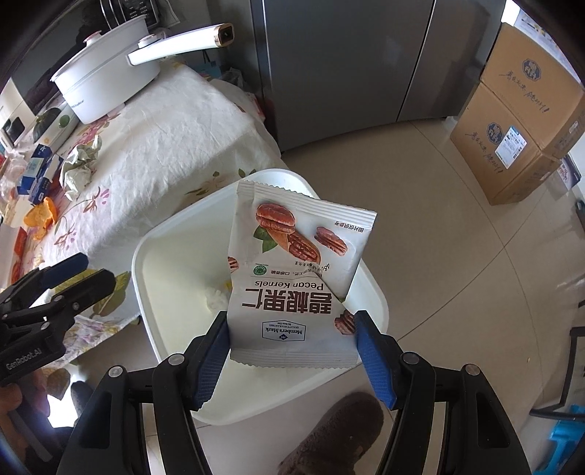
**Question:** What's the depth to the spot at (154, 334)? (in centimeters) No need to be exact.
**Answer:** That's 19 cm.

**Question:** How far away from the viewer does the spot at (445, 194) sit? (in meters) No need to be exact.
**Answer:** Roughly 0.54 m.

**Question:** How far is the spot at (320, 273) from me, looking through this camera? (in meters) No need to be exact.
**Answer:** It's roughly 0.11 m from the lens.

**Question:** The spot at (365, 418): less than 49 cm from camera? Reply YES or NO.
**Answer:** YES

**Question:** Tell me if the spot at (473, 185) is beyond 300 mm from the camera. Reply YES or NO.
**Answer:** YES

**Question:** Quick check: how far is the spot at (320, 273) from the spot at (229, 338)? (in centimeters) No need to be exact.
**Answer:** Around 6 cm.

